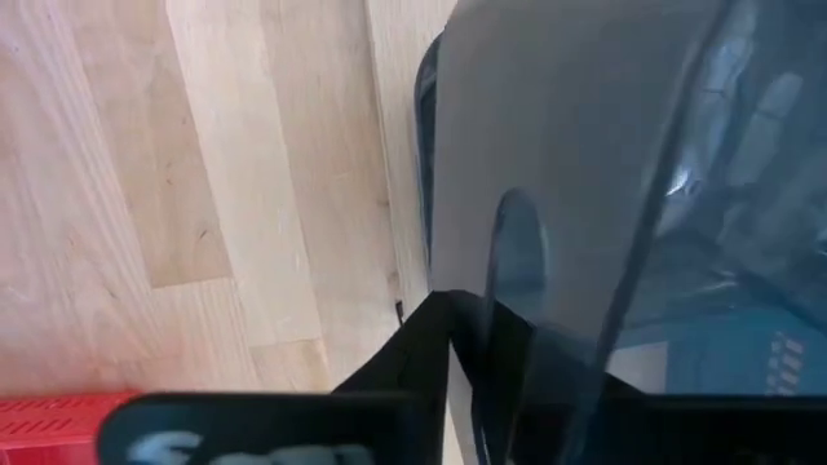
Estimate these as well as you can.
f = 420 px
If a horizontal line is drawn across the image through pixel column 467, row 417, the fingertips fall above it.
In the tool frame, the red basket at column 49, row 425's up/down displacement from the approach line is 4.8 inches down.
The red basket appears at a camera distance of 8.9 inches.
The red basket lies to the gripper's left.
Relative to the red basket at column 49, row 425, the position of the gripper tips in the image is higher.
